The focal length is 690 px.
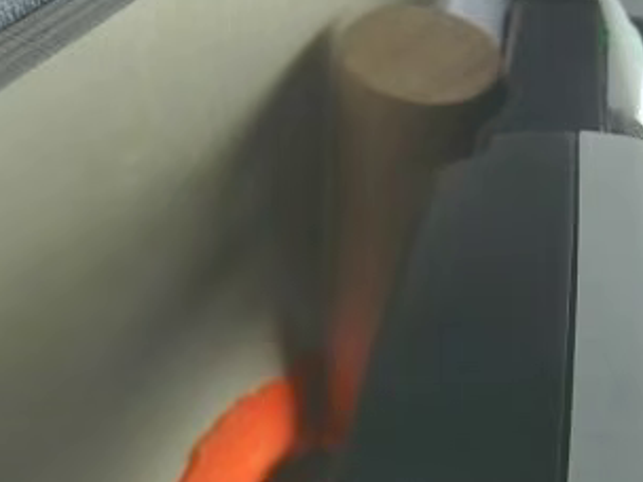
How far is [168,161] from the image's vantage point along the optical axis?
0.088 m

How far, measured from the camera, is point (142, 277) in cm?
9.4

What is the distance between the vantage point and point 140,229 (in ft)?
0.292

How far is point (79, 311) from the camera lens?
3.34 inches

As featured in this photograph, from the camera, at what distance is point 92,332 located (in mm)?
89

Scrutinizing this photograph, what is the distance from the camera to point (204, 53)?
0.086 meters

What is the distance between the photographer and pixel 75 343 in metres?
0.086
